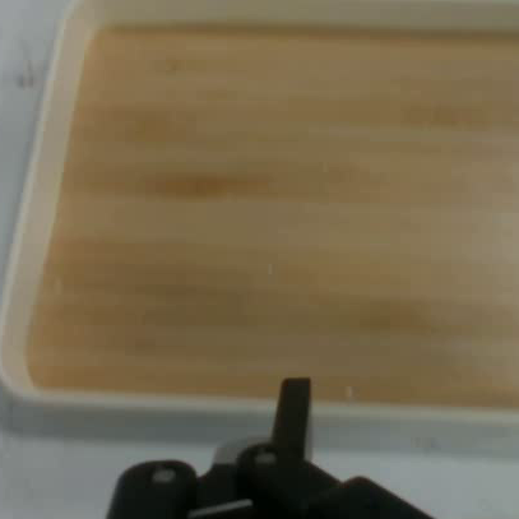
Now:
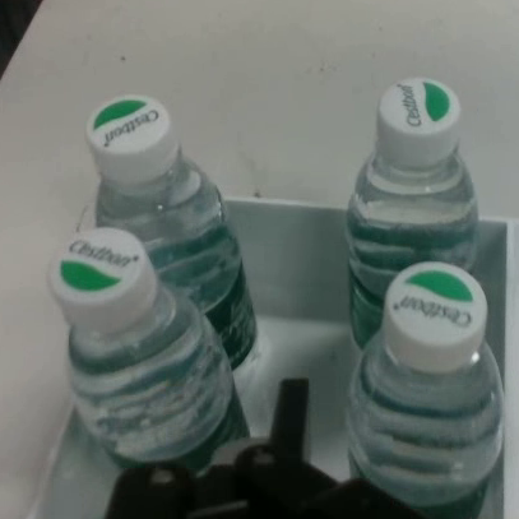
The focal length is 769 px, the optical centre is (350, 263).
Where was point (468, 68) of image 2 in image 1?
out of view
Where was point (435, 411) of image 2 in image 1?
out of view
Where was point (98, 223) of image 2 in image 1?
out of view
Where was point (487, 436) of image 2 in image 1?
out of view
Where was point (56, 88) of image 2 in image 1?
out of view
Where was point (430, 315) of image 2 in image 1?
out of view
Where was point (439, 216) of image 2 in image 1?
out of view
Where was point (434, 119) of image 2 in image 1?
out of view
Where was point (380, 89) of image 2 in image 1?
out of view
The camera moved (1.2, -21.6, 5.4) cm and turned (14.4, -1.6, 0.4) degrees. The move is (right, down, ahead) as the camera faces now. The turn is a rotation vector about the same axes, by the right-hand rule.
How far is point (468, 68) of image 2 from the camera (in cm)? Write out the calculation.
Match in image 1: out of view, so can't triangulate
Estimated depth: about 58.4 cm
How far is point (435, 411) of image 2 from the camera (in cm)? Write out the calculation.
Match in image 1: out of view, so can't triangulate
Estimated depth: about 25.8 cm
